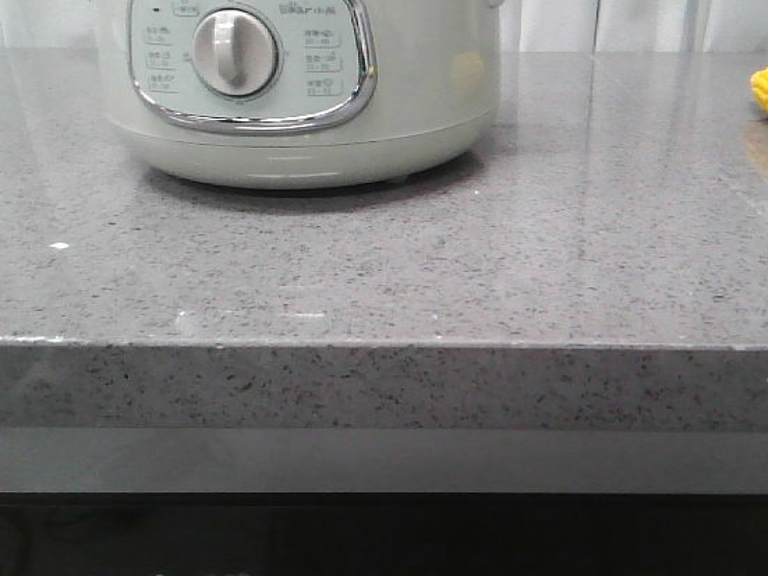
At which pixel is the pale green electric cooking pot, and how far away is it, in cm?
(243, 52), 31.6 cm
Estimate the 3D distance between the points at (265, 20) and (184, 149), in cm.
8.3
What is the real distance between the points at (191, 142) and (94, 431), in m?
0.14
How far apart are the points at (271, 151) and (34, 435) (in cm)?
16.3
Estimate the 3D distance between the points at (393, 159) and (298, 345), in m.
0.14
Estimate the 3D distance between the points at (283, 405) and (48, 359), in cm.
8.8
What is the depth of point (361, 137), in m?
0.35
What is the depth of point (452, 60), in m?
0.37
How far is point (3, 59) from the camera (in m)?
0.85
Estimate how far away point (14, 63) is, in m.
0.85
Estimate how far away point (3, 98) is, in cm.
87.2
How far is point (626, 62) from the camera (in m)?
0.84
